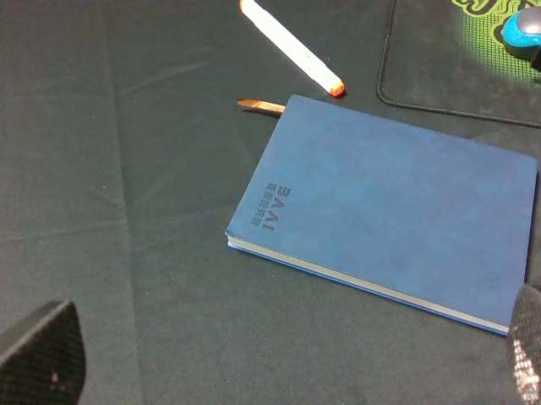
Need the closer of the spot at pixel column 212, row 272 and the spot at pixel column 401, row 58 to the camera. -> The spot at pixel column 212, row 272 is nearer the lens.
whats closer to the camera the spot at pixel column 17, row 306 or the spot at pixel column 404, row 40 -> That would be the spot at pixel column 17, row 306.
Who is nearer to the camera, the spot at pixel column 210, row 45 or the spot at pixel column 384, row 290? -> The spot at pixel column 384, row 290, it seems.
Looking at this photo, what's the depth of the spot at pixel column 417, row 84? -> It's roughly 47.4 cm from the lens.
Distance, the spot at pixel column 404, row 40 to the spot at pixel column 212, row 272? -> 30.1 cm or so.
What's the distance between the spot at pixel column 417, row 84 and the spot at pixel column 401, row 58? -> I'd say 3.6 cm.
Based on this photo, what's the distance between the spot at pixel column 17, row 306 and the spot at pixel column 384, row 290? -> About 25.8 cm, straight-line.
